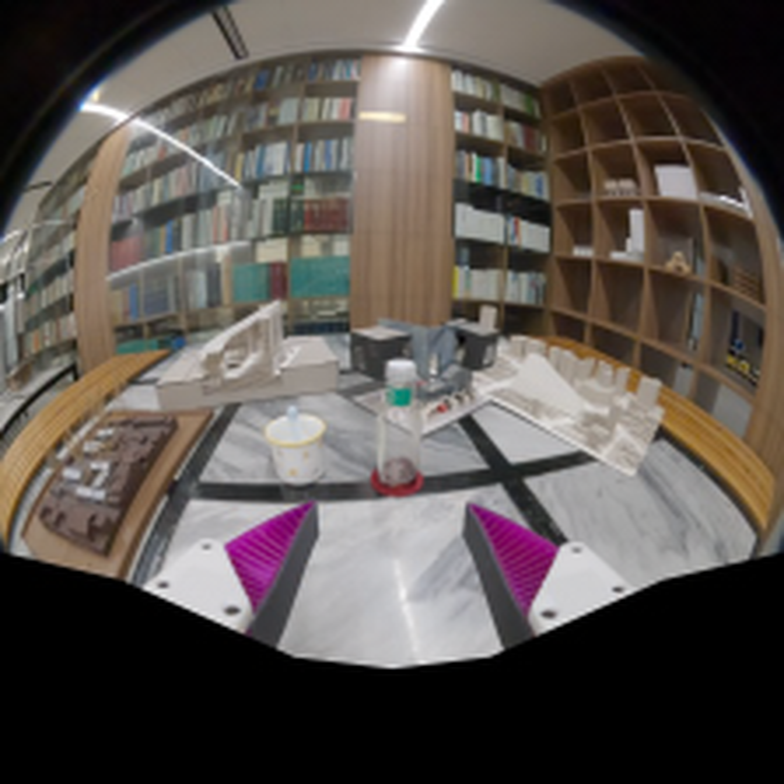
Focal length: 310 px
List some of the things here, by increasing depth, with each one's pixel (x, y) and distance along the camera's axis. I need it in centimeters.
1. clear plastic bottle: [400, 414]; 42.3 cm
2. white cup: [299, 463]; 46.3 cm
3. red coaster: [414, 484]; 49.4 cm
4. white architectural model: [589, 407]; 77.4 cm
5. white architectural model: [253, 358]; 77.8 cm
6. white box: [316, 369]; 81.2 cm
7. book: [194, 281]; 186.7 cm
8. book: [250, 281]; 196.9 cm

